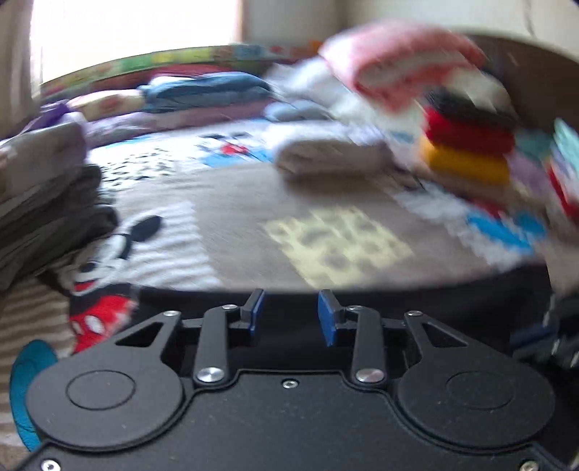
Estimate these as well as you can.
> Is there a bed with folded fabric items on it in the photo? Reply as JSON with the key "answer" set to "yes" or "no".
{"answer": "yes"}
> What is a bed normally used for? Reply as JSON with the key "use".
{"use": "sleeping"}
> If I drew a straight line from the spot at (333, 156) to the spot at (391, 62), how long would it be (centimeters)? No need to be exact. Leave out the unit.
60
> please estimate depth for the spot at (333, 156)
Report lengths in centimeters. No need to be exact. Leave out the unit.
45
> Where along the depth axis is the spot at (391, 62), counting from the camera (centimeters)? No need to be exact. Leave out the unit.
74
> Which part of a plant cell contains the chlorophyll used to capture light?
The chloroplast
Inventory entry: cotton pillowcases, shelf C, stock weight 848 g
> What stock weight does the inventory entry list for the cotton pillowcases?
848 g
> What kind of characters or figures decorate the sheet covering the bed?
The sheet is printed with cartoon characters that look like Mickey Mouse.
